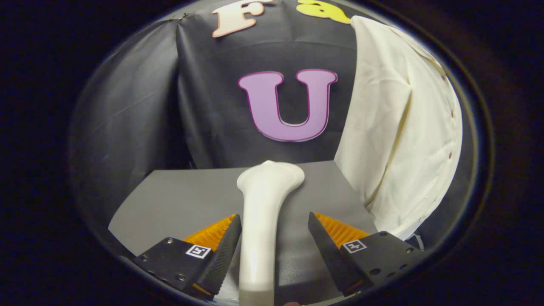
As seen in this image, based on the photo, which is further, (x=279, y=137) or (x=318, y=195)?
(x=279, y=137)

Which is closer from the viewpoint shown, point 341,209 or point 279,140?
point 341,209

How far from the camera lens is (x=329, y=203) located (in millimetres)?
215

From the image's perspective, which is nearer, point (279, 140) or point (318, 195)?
point (318, 195)

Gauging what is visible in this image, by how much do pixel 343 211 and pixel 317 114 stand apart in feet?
1.370

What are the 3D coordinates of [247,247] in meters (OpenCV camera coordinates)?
(-0.029, 0.107, 0.115)

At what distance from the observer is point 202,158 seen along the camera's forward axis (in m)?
0.615

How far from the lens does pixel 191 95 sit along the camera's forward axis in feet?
1.414

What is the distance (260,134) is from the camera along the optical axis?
0.562 meters

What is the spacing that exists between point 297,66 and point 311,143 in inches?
14.12

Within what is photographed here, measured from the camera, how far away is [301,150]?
0.594m

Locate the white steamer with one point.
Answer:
(263, 212)

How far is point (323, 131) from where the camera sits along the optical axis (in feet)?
1.765

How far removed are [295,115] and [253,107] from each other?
0.162 m

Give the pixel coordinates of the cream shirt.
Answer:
[395,140]

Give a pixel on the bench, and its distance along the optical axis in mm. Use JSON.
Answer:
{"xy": [170, 199], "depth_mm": 236}

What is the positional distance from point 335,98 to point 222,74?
43.7 centimetres

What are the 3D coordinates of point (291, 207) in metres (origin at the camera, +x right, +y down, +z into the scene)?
(0.026, 0.092, 0.214)

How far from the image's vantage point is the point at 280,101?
47.2 cm

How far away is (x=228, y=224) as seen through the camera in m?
0.120
